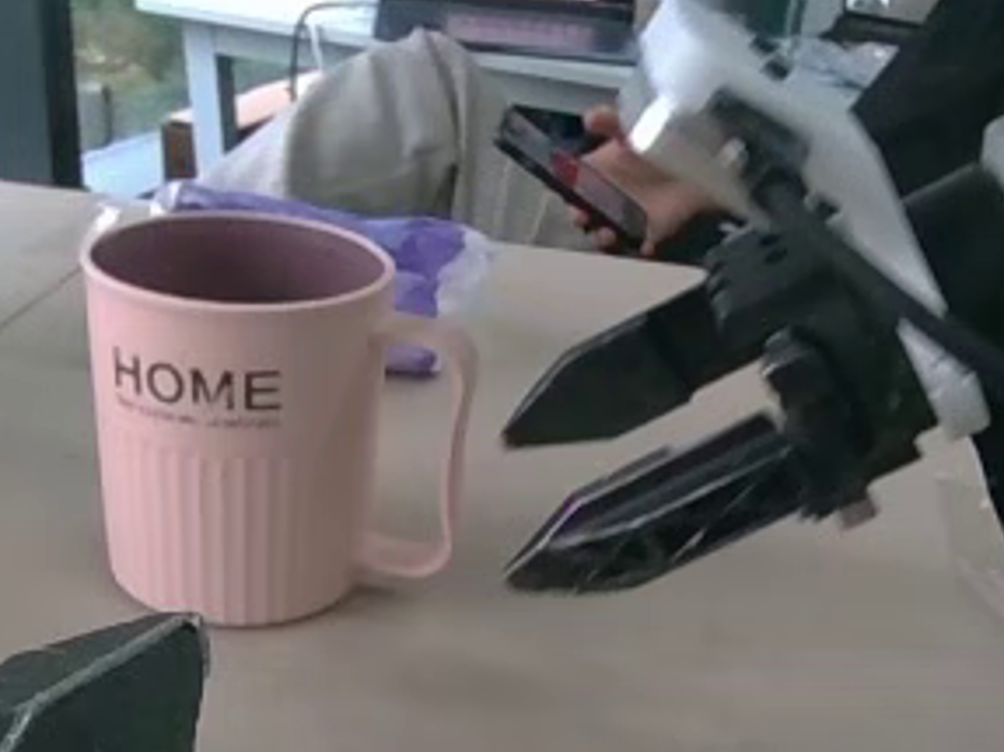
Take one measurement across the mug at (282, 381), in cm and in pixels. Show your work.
True size ≈ 11.7 cm
Edge pixels: (269, 217), (303, 618)
Size in pixels = √((303 - 269)² + (618 - 217)²) = 402 px
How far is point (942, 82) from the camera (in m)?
0.931
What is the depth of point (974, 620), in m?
0.429
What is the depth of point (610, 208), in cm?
91.4
